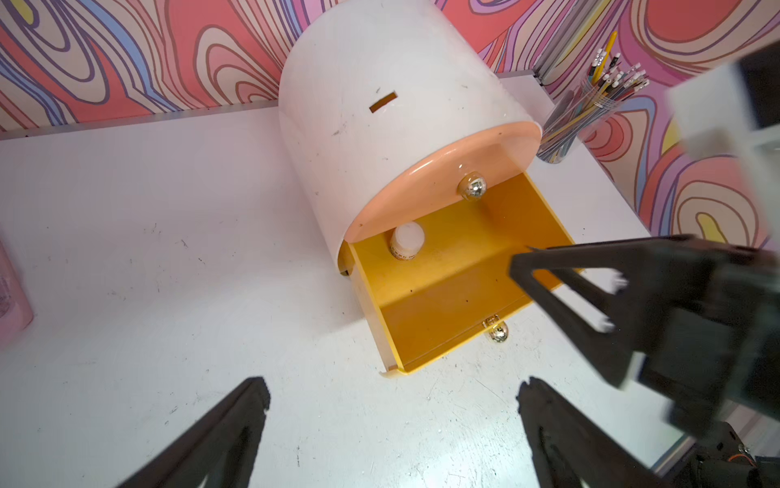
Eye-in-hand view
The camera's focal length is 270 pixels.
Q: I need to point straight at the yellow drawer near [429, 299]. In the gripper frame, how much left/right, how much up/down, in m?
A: right 0.041 metres, then down 0.099 metres
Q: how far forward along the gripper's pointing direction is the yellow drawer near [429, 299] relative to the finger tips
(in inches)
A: 6.9 inches
